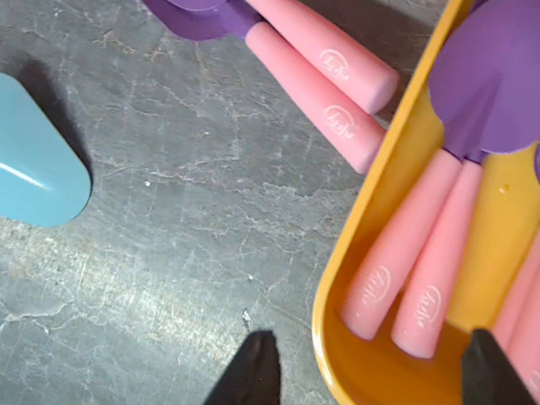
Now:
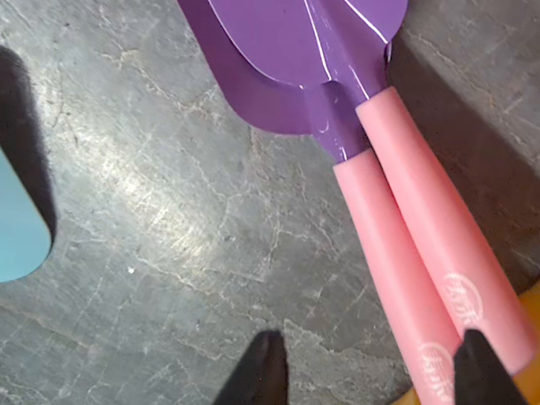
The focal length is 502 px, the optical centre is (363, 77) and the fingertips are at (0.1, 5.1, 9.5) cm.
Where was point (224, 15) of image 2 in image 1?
out of view
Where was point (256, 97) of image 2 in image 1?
[190, 25]
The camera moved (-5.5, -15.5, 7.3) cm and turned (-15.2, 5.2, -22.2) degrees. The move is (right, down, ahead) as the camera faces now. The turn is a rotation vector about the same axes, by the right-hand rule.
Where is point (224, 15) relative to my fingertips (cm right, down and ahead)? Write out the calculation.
Same point in image 1: out of view, so can't triangulate
Estimated depth ≈ 19.1 cm
Right of the camera ≈ -5.3 cm
Down from the camera ≈ -2.2 cm
Offset = (right, down, depth) − fingertips = (-5.3, -2.2, 19.1) − (0.1, 5.1, 9.5) = (-5.4, -7.3, 9.6) cm
Would the fingertips close on that exact spot? no
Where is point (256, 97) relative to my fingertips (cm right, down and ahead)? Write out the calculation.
Same point in image 1: (190, 25)
Lens distortion: small
Without the rotation = (190, 25) rotated by (15.2, -5.2, 22.2) degrees = (185, -199)
Parallax in y = -199 − 97 = -296 px
Pixels from centre = -199 − 77 = -276 px
Depth = (focal length × move down − pixels from centre × move ahead) / parallax = (502 × (-15.5) − (-276) × 7.3) / (-296) = (-7781 − (-2014.8)) / (-296) = -5766.2 / (-296) = 19.5 cm
Right of the camera = (x − centre x) × depth / focal length = (256 − 363) × 19.5 / 502 = -4.2 cm
Down from the camera = (y − centre y) × depth / focal length = (97 − 77) × 19.5 / 502 = 0.8 cm
Offset = (right, down, depth) − fingertips = (-4.2, 0.8, 19.5) − (0.1, 5.1, 9.5) = (-4.3, -4.3, 10.0) cm
Would the fingertips close on that exact spot? no
